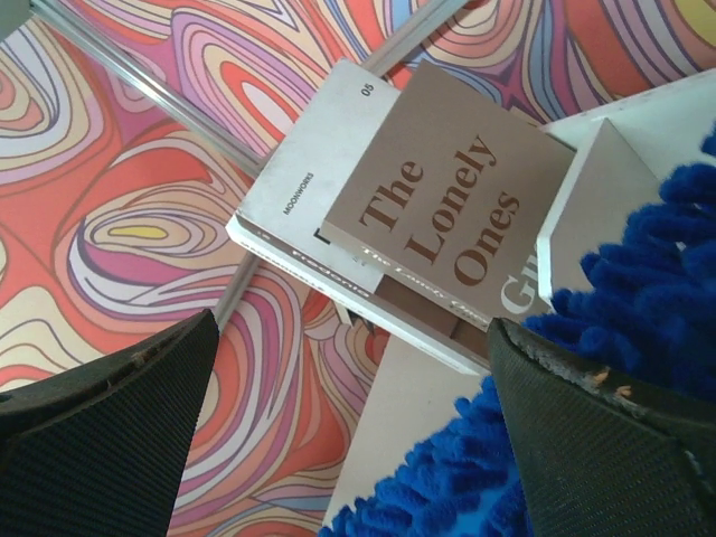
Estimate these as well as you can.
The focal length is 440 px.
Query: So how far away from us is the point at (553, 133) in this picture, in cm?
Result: 35.6 centimetres
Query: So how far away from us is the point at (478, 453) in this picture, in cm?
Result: 14.8 centimetres
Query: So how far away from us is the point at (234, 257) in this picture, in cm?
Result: 93.0 centimetres
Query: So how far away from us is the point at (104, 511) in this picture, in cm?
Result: 8.4 centimetres
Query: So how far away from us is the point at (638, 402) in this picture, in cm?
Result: 7.8 centimetres
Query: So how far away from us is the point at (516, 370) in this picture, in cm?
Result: 12.6 centimetres
